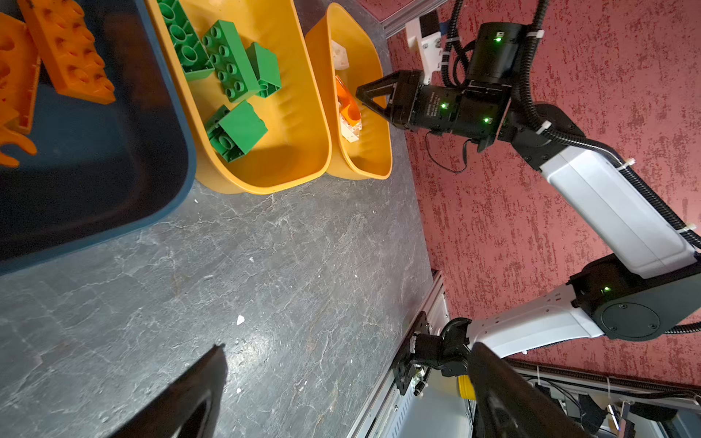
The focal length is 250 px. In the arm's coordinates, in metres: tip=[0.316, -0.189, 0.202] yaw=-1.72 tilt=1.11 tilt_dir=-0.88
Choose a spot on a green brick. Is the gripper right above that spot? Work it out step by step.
Green brick: at (264, 60)
Where the gripper would land: (163, 320)
Error right in the picture ≈ 0.041 m
Error up in the picture ≈ 0.260 m
Picture right, in the arm's axes = (cos(yaw), sin(yaw)) = (cos(-1.72), sin(-1.72)) = (-0.149, -0.989)
Picture up, in the arm's axes = (-sin(yaw), cos(yaw)) = (0.989, -0.149)
Move = error right · picture right + error up · picture up = 0.041 · (-0.149, -0.989) + 0.260 · (0.989, -0.149) = (0.251, -0.079) m
Goal = tip + move = (0.316, -0.189) + (0.251, -0.079) = (0.567, -0.268) m
Distance to move = √(0.251² + (-0.079)²) = 0.263 m
Lined up (within 0.02 m)? 0.263 ≥ 0.02, so no
